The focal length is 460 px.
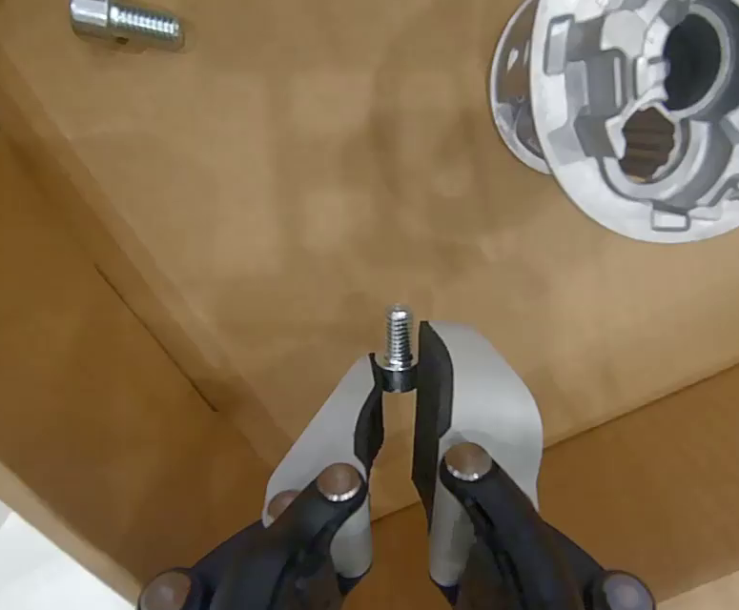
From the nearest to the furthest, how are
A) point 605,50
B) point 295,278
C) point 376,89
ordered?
1. point 605,50
2. point 376,89
3. point 295,278

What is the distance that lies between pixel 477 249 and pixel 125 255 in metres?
0.102

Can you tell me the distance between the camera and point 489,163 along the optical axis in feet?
0.426

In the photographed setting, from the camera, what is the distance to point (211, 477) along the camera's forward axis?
0.140 m

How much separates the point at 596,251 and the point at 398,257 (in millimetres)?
63

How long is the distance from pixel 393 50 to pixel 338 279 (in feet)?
0.212

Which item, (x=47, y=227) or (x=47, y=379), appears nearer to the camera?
(x=47, y=379)

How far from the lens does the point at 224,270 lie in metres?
0.142

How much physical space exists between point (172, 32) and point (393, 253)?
0.251 ft

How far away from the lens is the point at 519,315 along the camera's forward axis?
0.150m

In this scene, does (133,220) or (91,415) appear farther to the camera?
(133,220)

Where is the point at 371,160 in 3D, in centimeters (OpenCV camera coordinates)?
(-0.1, -3.9, 12.9)

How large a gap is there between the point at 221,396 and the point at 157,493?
0.042m

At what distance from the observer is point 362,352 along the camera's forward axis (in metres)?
0.153

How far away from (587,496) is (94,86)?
0.620ft

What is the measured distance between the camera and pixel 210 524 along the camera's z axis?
0.129 meters

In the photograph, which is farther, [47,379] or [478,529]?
[47,379]

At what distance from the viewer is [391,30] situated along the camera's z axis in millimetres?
116

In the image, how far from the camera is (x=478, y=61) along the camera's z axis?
119 mm

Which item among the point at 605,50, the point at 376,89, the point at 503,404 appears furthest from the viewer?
the point at 376,89

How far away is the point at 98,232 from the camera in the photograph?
13.5cm

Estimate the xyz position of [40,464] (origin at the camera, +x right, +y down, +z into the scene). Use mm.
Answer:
(-67, 32, 95)

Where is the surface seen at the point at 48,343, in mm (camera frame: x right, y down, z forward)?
(-74, 9, 110)
